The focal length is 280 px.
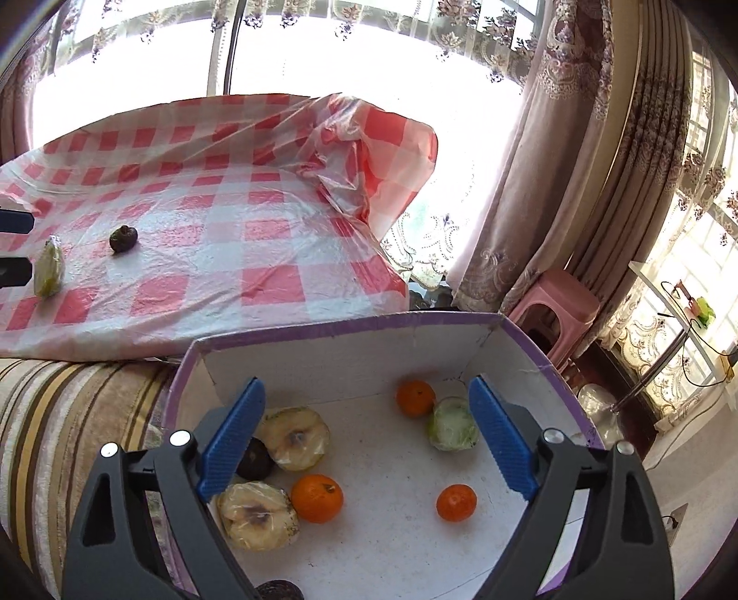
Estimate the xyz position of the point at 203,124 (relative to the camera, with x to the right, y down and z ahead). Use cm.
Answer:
(-39.5, -43.0, 49.7)

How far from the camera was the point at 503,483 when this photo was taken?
9.52 inches

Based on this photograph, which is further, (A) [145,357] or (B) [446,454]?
(B) [446,454]

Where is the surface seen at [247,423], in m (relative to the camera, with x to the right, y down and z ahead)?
(-0.044, 0.043, 0.091)

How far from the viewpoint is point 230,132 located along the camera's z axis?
517 millimetres

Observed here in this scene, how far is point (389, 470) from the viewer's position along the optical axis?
24.6cm

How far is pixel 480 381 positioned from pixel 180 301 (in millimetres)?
242

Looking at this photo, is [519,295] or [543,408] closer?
[543,408]

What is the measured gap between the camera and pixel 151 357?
17.9 centimetres

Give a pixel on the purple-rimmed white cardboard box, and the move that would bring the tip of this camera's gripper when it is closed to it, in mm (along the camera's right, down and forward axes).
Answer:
[350,364], offset (-18, 21, 136)

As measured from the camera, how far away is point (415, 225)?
1089 mm

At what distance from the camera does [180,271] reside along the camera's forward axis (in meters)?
0.24

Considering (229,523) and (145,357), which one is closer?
(229,523)

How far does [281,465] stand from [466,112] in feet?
3.37

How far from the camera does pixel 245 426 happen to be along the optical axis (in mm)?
88

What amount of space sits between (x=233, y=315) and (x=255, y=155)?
48.3cm

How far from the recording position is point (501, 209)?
0.91 metres

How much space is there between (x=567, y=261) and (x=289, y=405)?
1400 mm
